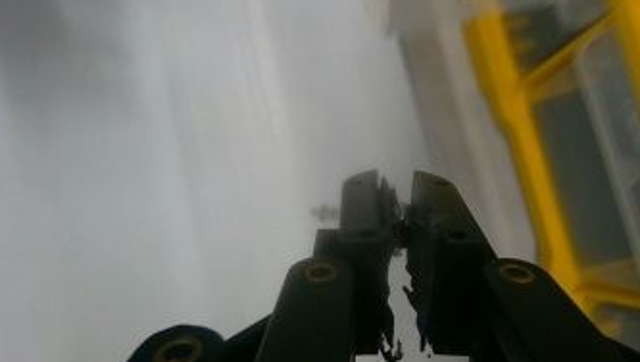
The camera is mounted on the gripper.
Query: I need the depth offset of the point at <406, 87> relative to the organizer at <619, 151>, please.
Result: Around 10.4 cm, I think.
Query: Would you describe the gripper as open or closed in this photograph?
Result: Nearly closed
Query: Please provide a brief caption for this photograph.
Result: Black gripper beside a yellow-framed organizer
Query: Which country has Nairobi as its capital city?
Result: Nairobi is the capital city of Kenya.
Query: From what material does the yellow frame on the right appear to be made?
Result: Plastic
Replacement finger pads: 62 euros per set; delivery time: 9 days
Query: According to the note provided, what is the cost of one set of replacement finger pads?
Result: 62 euros
